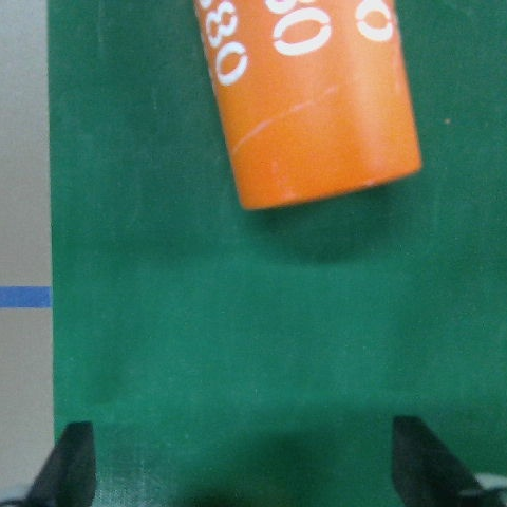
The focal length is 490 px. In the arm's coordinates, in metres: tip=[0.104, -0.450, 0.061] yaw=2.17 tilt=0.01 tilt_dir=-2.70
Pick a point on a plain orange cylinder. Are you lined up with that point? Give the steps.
Plain orange cylinder: at (308, 73)
Going straight down, the gripper lands at: (239, 430)
Offset right in the picture ≈ 0.016 m
Offset up in the picture ≈ 0.104 m
Picture right, in the arm's axes = (cos(yaw), sin(yaw)) = (cos(2.17), sin(2.17)) = (-0.564, 0.826)
Picture up, in the arm's axes = (-sin(yaw), cos(yaw)) = (-0.826, -0.564)
Move = offset right × picture right + offset up × picture up = 0.016 × (-0.564, 0.826) + 0.104 × (-0.826, -0.564) = (-0.095, -0.045) m
Goal = tip + move = (0.104, -0.450) + (-0.095, -0.045) = (0.009, -0.495) m
Distance to move = √((-0.095)² + (-0.045)²) = 0.105 m
Lined up (within 0.02 m)? 0.105 ≥ 0.02, so no
